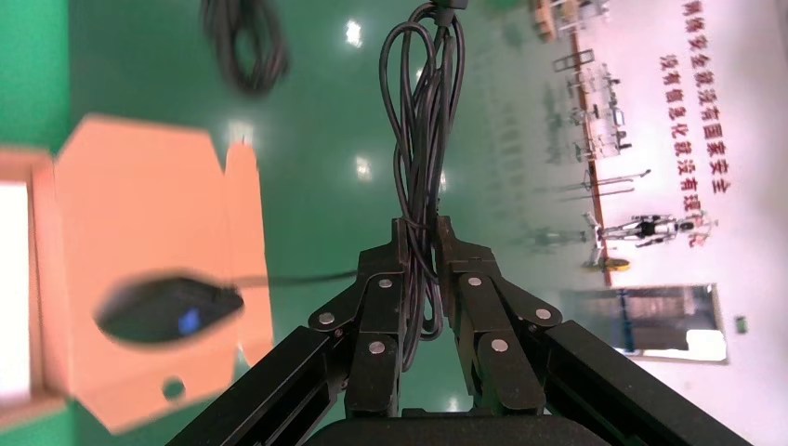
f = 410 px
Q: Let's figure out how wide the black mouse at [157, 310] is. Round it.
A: ~7 centimetres
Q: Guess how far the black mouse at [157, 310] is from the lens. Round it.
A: ~43 centimetres
